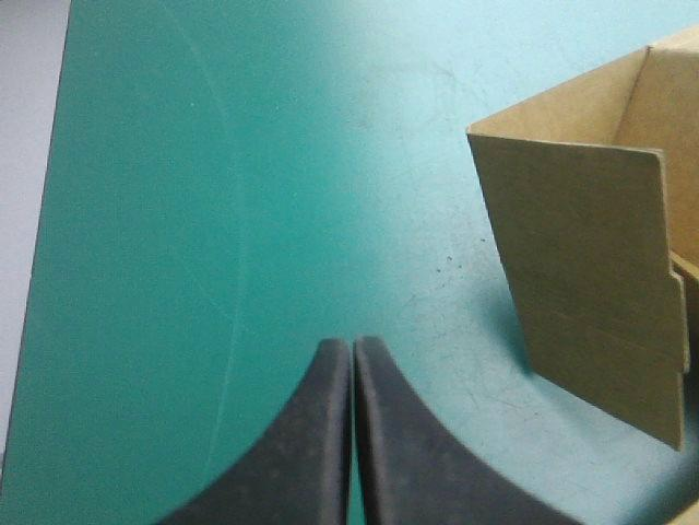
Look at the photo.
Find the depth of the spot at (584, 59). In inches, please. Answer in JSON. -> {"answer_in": 18.1}
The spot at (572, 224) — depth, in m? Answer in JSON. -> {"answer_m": 0.242}
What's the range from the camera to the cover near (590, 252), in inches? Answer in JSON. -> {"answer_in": 9.6}
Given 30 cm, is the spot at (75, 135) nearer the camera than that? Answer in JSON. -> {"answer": false}
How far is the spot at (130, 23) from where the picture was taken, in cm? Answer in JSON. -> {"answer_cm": 59.6}
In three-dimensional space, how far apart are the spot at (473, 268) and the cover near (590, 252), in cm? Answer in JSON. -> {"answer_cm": 17.0}
